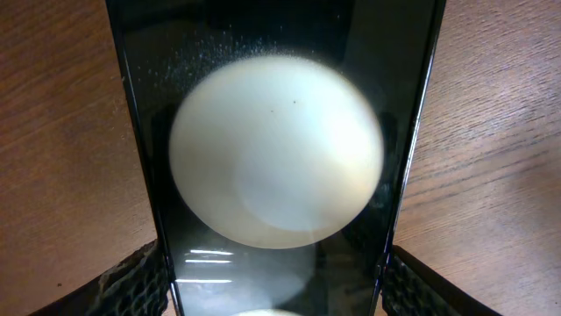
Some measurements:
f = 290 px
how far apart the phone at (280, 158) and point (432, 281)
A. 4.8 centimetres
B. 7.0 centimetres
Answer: A
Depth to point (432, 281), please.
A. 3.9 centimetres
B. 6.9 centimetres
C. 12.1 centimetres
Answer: B
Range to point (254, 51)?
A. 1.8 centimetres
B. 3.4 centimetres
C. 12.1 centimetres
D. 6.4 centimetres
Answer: D
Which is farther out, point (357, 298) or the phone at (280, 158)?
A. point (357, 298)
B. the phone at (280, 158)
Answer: A
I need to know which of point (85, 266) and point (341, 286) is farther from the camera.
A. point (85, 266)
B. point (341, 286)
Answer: A
